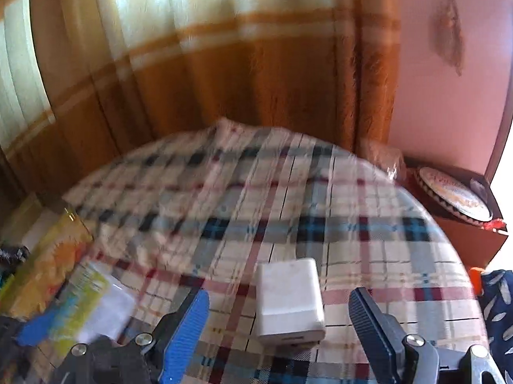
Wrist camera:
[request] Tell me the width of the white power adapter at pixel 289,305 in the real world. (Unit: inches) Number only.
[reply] 1.4
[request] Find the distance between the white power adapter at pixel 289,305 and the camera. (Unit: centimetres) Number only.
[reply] 12.7
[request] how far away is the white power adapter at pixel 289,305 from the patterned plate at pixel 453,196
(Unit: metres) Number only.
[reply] 0.594
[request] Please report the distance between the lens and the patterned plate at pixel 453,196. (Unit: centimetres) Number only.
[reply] 50.2
